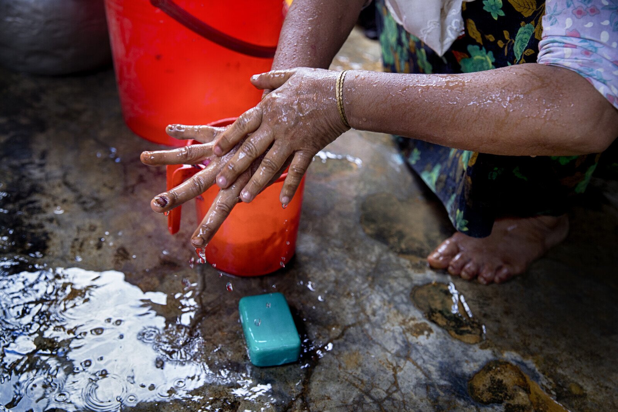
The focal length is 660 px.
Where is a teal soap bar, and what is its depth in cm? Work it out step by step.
Location: (269, 329)
Endpoints: (256, 295), (282, 364)
Size in pixels = sqrt((282 - 256)^2 + (364 - 295)^2) = 74 px
Actual size ≈ 8.5 cm
Depth = focal length * actual size / size in pixels = 660 * 8.5 / 74 = 75.8 cm
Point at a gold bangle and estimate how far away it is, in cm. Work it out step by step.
Location: (341, 97)
Endpoints: (339, 73), (346, 126)
Size in pixels = sqrt((346 - 339)^2 + (126 - 73)^2) = 53 px
Actual size ≈ 5.9 cm
Depth = focal length * actual size / size in pixels = 660 * 5.9 / 53 = 73.5 cm
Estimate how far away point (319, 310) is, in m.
0.836
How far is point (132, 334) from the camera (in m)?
0.769
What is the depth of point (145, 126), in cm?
106.7
